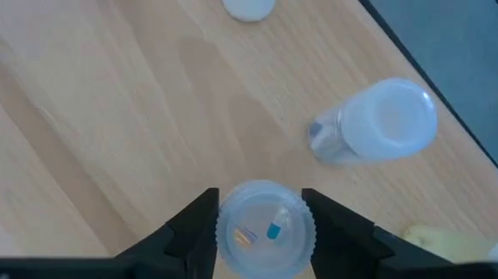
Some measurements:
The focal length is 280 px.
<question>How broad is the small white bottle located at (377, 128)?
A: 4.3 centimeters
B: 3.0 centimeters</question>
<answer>B: 3.0 centimeters</answer>
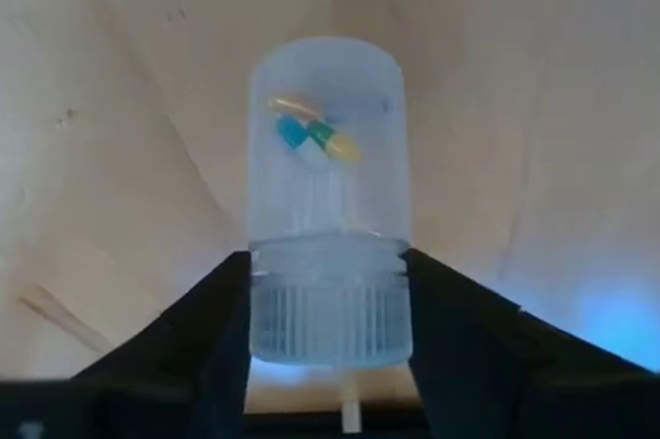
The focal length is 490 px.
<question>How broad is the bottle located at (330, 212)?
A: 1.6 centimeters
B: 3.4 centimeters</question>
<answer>B: 3.4 centimeters</answer>
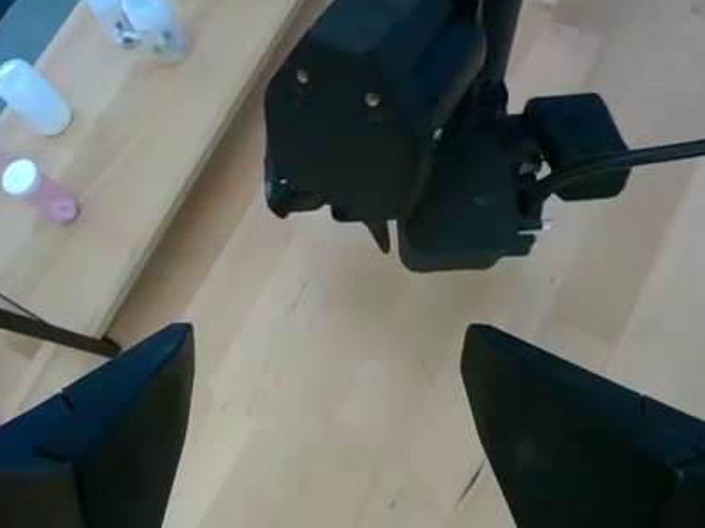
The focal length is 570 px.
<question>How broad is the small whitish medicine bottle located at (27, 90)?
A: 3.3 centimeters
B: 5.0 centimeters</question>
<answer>A: 3.3 centimeters</answer>
